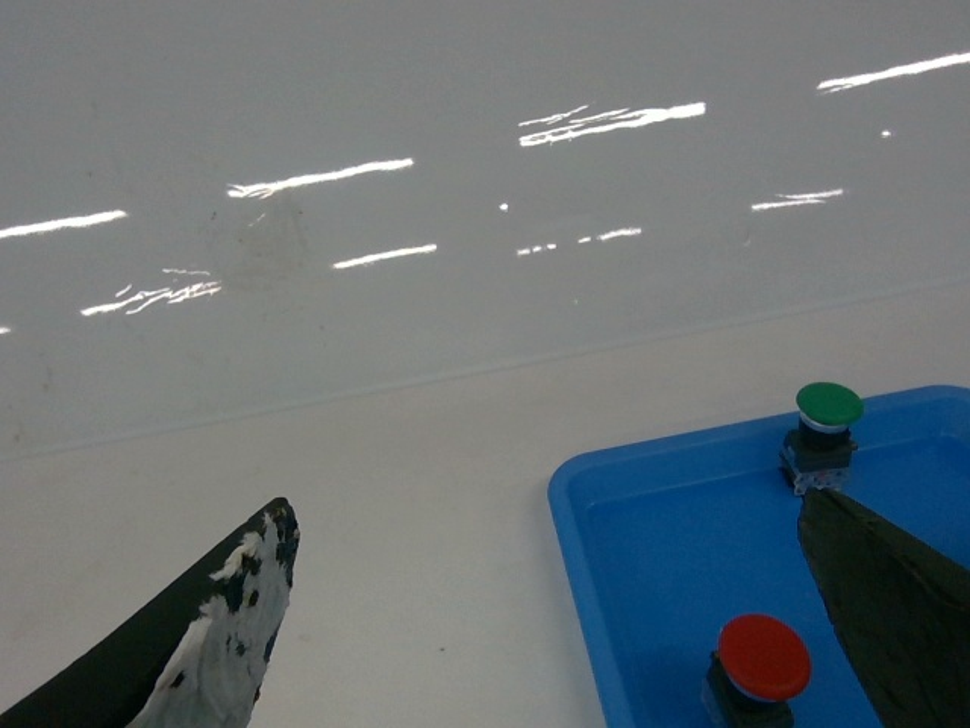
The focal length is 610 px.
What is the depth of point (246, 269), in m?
0.573
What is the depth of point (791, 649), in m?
0.270
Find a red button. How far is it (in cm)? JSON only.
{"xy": [766, 660], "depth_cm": 26.7}
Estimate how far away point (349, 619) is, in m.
0.403
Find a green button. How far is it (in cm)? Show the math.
Position in the image: (826, 402)
Endpoints: (797, 404), (861, 404)
Span in pixels = 861 - 797 = 64 px
Actual span ≈ 3.8 cm
Distance from the camera = focal length × actual span / span in pixels = 610 × 3.8 / 64 = 36.2 cm
